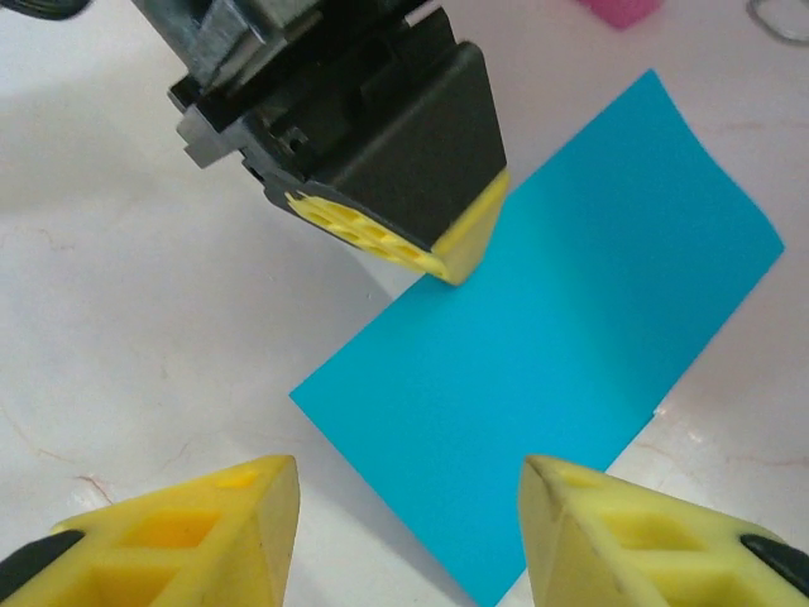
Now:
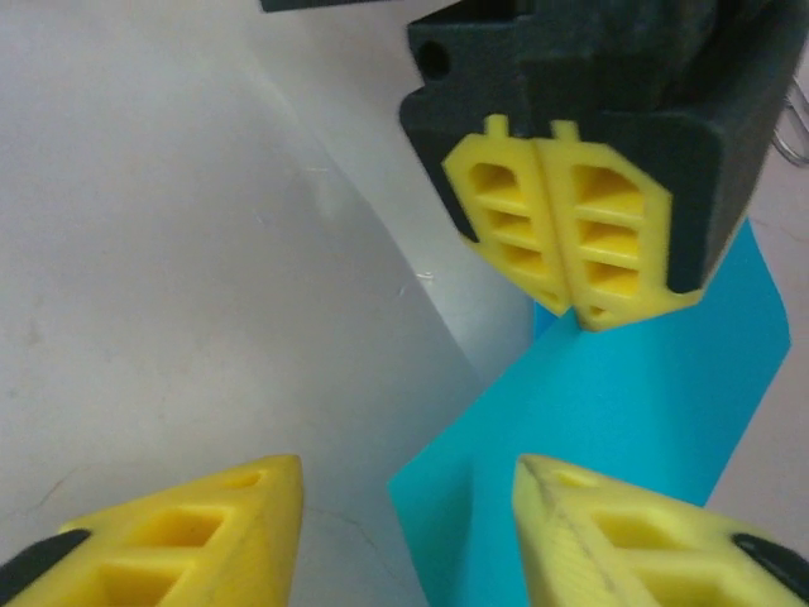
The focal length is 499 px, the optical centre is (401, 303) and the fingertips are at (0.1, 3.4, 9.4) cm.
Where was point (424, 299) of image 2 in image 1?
[386, 297]
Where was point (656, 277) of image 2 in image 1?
[416, 248]
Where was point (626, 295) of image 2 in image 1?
[426, 260]
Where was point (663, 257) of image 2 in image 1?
[401, 237]
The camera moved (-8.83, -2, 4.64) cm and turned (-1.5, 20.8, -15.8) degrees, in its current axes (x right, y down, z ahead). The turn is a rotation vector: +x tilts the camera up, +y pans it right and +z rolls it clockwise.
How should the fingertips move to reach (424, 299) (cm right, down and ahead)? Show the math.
In image 1: (386, 297)
Lens distortion: small
Corrected for the turn = (386, 297) rotated by (1.5, -20.8, 15.8) degrees = (201, 252)
Disparity in x = 201 - 424 = -223 px
Pixels from centre = 201 - 401 = -200 px
Depth = (focal length * move right - pixels from centre * move ahead) / disparity = (499 * (-8.83) - (-200) * 4.64) / (-223) = (-4406.17 - (-928)) / (-223) = -3478.17 / (-223) = 15.6 cm
Right of the camera = (x - centre x) * depth / focal length = (424 - 401) * 15.6 / 499 = 0.7 cm
Down from the camera = (y - centre y) * depth / focal length = (299 - 303) * 15.6 / 499 = -0.1 cm
Offset = (right, down, depth) - fingertips = (0.7, -0.1, 15.6) - (0.1, 3.4, 9.4) = (0.6, -3.5, 6.2) cm
Would closing now pinch that exact spot? no
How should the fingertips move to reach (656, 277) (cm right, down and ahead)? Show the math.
In image 1: (416, 248)
Lens distortion: small
Corrected for the turn = (416, 248) rotated by (1.5, -20.8, 15.8) degrees = (248, 212)
Disparity in x = 248 - 656 = -408 px
Pixels from centre = 248 - 401 = -153 px
Depth = (focal length * move right - pixels from centre * move ahead) / disparity = (499 * (-8.83) - (-153) * 4.64) / (-408) = (-4406.17 - (-709.92)) / (-408) = -3696.25 / (-408) = 9.1 cm
Right of the camera = (x - centre x) * depth / focal length = (656 - 401) * 9.1 / 499 = 4.7 cm
Down from the camera = (y - centre y) * depth / focal length = (277 - 303) * 9.1 / 499 = -0.5 cm
Offset = (right, down, depth) - fingertips = (4.7, -0.5, 9.1) - (0.1, 3.4, 9.4) = (4.6, -3.9, -0.3) cm
Would closing now pinch that exact spot? no
